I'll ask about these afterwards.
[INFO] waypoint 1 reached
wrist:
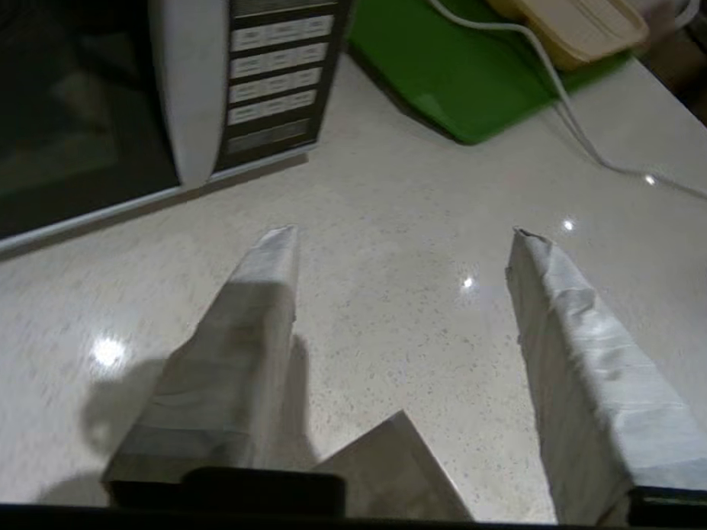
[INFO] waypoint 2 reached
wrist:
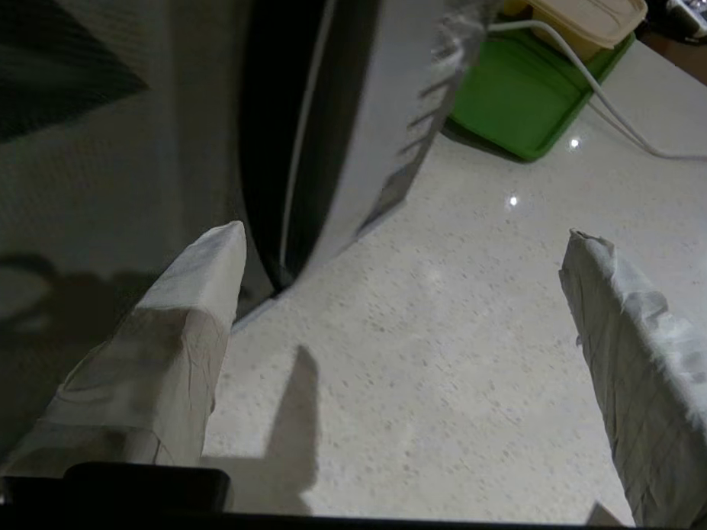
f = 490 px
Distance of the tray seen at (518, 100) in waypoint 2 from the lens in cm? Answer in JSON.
{"result_cm": 45.4}

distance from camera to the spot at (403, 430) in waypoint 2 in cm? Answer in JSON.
{"result_cm": 28.2}

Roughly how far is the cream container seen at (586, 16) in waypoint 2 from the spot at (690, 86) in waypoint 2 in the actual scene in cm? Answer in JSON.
{"result_cm": 18.5}

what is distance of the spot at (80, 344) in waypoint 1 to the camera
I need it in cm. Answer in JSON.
{"result_cm": 32.4}

